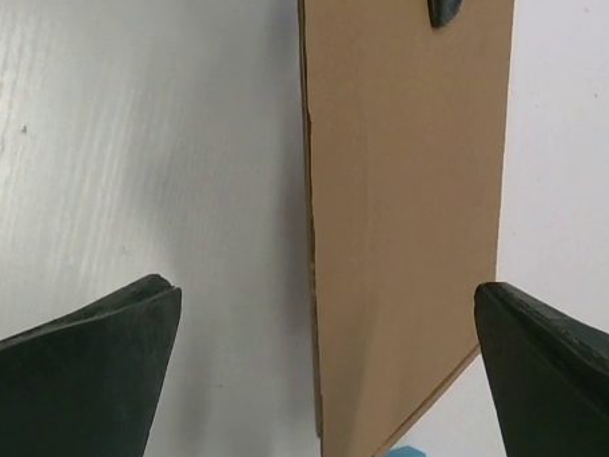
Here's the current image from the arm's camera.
* **depth to the point at (x=42, y=213) (cm):** 27
* **deeper of the point at (x=249, y=80) and the point at (x=373, y=297):** point at (x=249, y=80)
* **farther target (the point at (x=488, y=438), the point at (x=390, y=54)):** point at (x=488, y=438)
* **camera-to-point at (x=408, y=55) distance (cm):** 18
